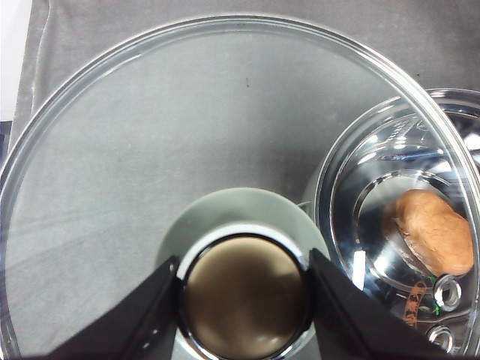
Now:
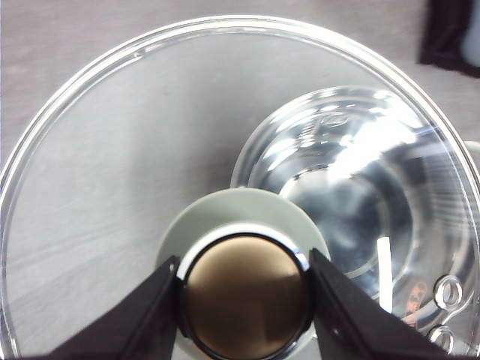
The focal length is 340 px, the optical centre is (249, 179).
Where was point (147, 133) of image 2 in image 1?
[226, 123]
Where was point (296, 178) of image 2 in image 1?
[380, 181]
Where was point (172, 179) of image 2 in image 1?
[247, 170]
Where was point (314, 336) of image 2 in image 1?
on the gripper
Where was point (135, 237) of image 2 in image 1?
hidden
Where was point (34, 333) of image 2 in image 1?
[108, 301]
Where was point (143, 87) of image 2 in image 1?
[226, 77]
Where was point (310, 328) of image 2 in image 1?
on the gripper
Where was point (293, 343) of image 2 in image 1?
on the gripper
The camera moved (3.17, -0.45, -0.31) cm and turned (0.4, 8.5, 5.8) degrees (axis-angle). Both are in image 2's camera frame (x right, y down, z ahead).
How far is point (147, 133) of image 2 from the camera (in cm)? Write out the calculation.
In image 1: (226, 123)
Lens distortion: small
With the camera's turn undone = (226, 123) rotated by (-0.4, -8.5, -5.8) degrees = (169, 129)
Shift in x = 169 − 147 = 22 px
Pixels from centre = 169 − 249 = -80 px
Depth = (focal length × move right − pixels from centre × move ahead) ÷ shift = (340 × 3.17 − (-80) × (-0.31)) ÷ 22 = (1077.8 − 24.8) ÷ 22 = 1053 ÷ 22 = 47.9 cm
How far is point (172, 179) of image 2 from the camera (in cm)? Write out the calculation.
In image 1: (247, 170)
Lens distortion: small
With the camera's turn undone = (247, 170) rotated by (-0.4, -8.5, -5.8) degrees = (195, 175)
Shift in x = 195 − 172 = 23 px
Pixels from centre = 195 − 249 = -54 px
Depth = (focal length × move right − pixels from centre × move ahead) ÷ shift = (340 × 3.17 − (-54) × (-0.31)) ÷ 23 = (1077.8 − 16.74) ÷ 23 = 1061.06 ÷ 23 = 46.1 cm
